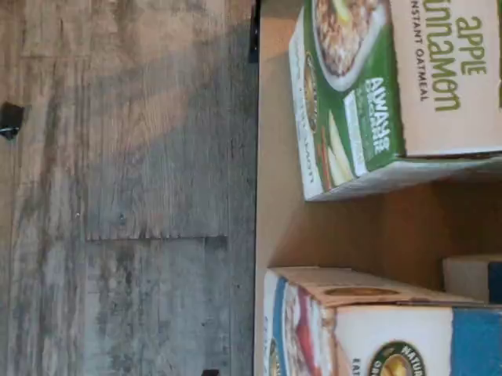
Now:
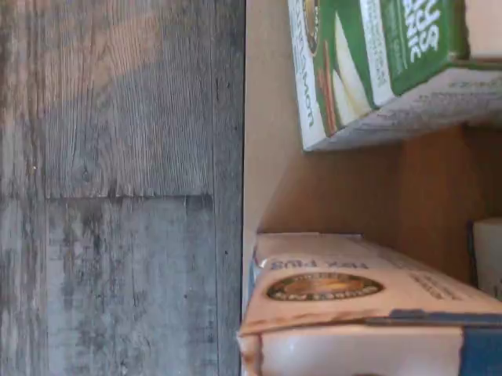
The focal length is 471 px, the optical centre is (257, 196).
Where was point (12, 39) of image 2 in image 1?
[63, 107]
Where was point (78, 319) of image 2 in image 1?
[110, 345]
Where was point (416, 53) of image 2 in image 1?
[377, 150]
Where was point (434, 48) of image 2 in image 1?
[387, 149]
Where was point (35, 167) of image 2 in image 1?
[78, 213]
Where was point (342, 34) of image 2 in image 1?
[334, 125]
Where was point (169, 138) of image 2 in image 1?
[192, 189]
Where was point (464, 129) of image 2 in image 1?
[433, 184]
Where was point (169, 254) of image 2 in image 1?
[190, 288]
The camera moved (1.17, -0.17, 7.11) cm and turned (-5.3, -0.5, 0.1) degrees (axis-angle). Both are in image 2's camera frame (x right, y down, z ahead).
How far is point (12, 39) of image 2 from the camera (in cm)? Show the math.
In image 1: (63, 107)
Lens distortion: small
Without the rotation = (63, 107) rotated by (5.3, 0.5, -0.1) degrees = (63, 62)
Parallax in x = 63 - 12 = 51 px
Pixels from centre = 63 - 257 = -194 px
Depth = (focal length * move right - pixels from centre * move ahead) / parallax = (471 * 1.17 - (-194) * 7.11) / 51 = (551.07 - (-1379.34)) / 51 = 1930.41 / 51 = 37.9 cm
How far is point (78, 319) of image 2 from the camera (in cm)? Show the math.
In image 1: (110, 345)
Lens distortion: small
Without the rotation = (110, 345) rotated by (5.3, 0.5, -0.1) degrees = (118, 298)
Parallax in x = 118 - 78 = 40 px
Pixels from centre = 118 - 257 = -139 px
Depth = (focal length * move right - pixels from centre * move ahead) / parallax = (471 * 1.17 - (-139) * 7.11) / 40 = (551.07 - (-988.29)) / 40 = 1539.36 / 40 = 38.5 cm
